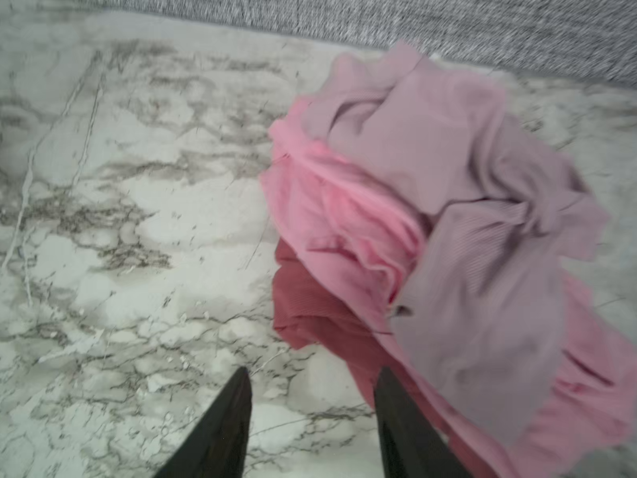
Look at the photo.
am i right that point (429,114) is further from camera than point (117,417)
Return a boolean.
False
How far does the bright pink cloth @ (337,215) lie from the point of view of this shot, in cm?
18
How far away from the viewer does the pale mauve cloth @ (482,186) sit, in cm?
17
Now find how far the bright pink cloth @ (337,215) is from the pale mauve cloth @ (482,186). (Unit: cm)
9
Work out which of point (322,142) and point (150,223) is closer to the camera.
point (322,142)
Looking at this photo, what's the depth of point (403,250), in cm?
17
